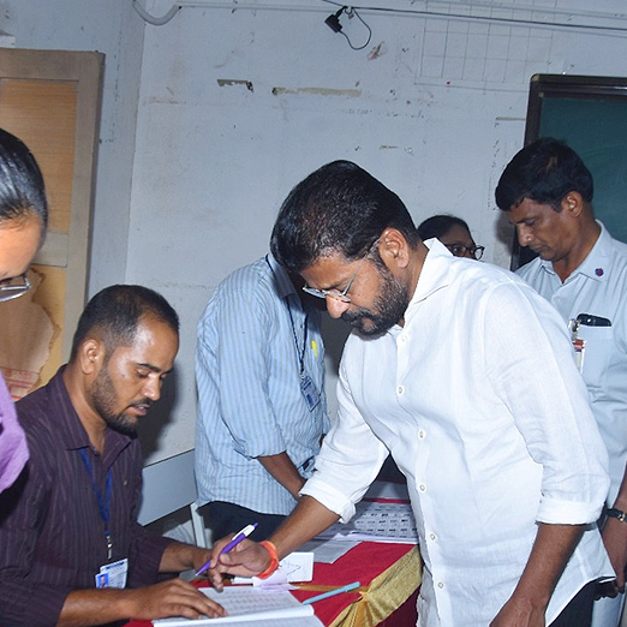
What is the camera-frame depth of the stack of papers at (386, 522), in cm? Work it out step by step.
Edges: (346, 525), (416, 530)
Actual size parallel to the image plane: about 21.4 cm
Size in pixels = sqrt((416 - 346)^2 + (530 - 525)^2) = 70 px
Focal length: about 1000 px
Distance = focal length * actual size / size in pixels = 1000 * 21.4 / 70 = 305.7 cm
